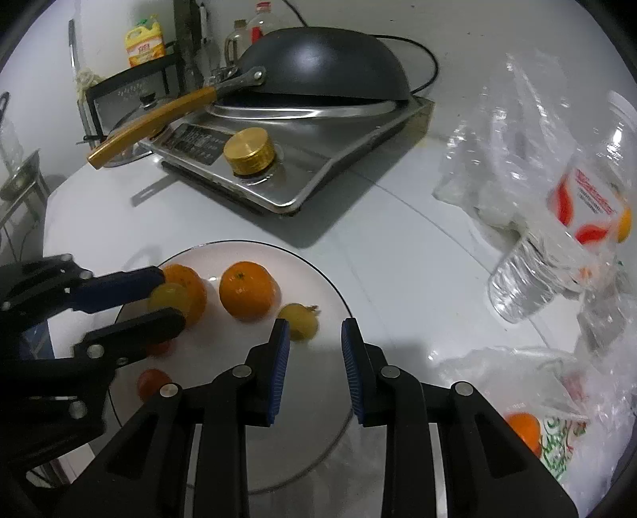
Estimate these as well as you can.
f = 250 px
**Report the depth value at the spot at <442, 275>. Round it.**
21 cm.

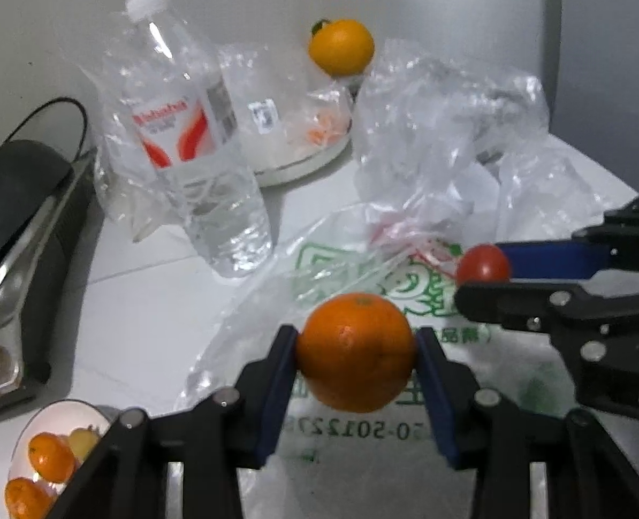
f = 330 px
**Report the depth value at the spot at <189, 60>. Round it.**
16 cm.

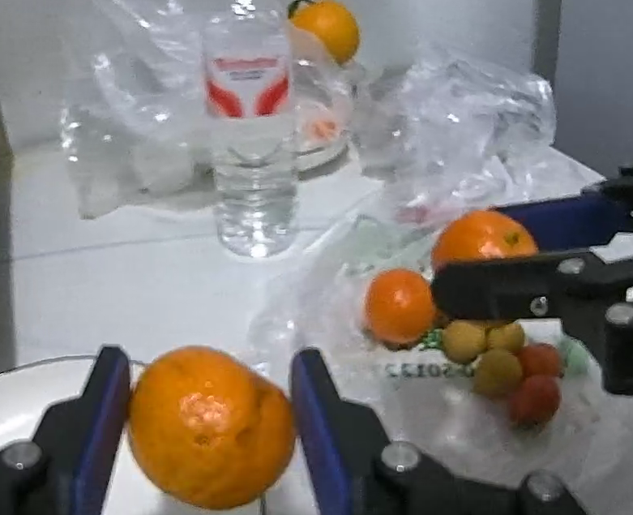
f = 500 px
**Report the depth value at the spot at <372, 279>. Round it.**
30 cm.

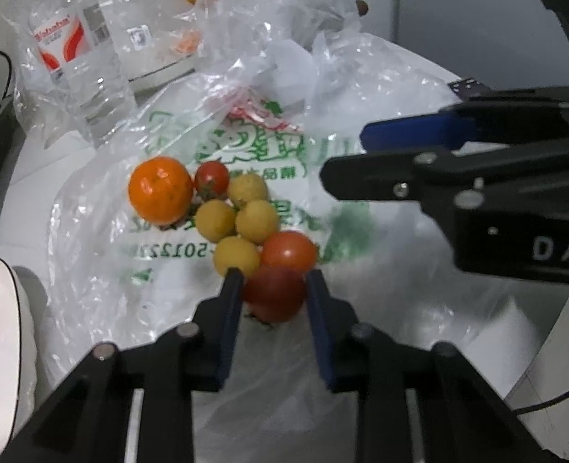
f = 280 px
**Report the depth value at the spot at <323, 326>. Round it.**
9 cm.

